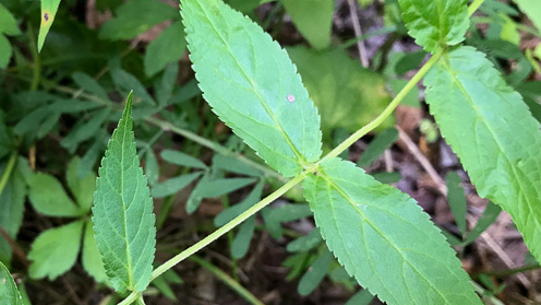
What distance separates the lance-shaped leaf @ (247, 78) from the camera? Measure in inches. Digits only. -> 8.0
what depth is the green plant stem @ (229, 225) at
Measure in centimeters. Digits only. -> 19.9
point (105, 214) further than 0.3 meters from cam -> No
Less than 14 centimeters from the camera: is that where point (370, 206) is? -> No
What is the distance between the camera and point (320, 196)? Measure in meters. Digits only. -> 0.200
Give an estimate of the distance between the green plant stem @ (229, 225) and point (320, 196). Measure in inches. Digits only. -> 1.0
